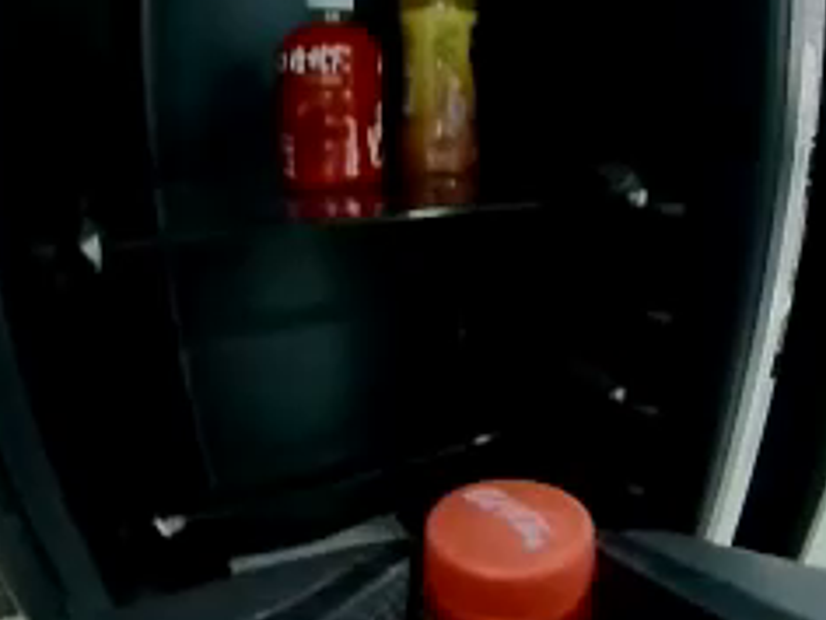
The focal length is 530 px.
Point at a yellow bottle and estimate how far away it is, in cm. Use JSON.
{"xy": [439, 61], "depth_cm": 38.6}
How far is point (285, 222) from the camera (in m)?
0.244
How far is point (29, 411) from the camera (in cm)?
12.5
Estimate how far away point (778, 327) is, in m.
0.285
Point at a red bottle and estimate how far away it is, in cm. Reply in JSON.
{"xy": [334, 103], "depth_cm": 31.6}
